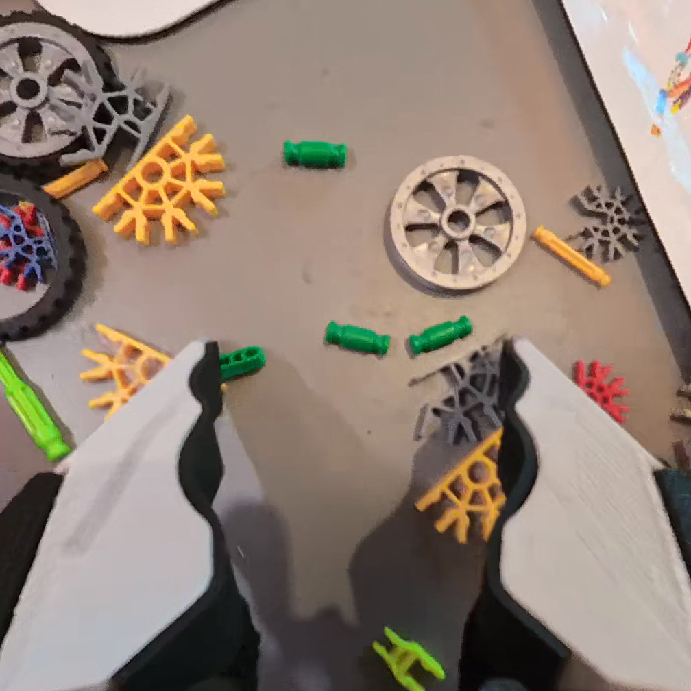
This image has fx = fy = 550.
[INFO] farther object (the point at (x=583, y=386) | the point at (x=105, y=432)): the point at (x=583, y=386)
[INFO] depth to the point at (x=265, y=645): 144 millimetres
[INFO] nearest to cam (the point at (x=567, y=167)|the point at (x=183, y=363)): the point at (x=183, y=363)
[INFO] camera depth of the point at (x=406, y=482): 151 millimetres
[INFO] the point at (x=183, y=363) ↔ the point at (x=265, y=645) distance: 82 millimetres
